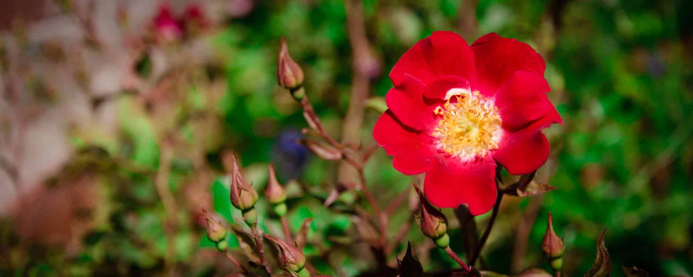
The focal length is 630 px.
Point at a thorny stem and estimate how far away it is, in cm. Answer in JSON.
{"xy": [349, 160], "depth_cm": 27.3}
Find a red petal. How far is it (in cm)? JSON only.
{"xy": [436, 59], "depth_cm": 24.2}
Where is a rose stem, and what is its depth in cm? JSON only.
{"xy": [488, 226], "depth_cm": 22.7}
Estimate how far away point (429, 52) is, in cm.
24.0
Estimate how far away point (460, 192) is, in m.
0.23
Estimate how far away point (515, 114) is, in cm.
23.5
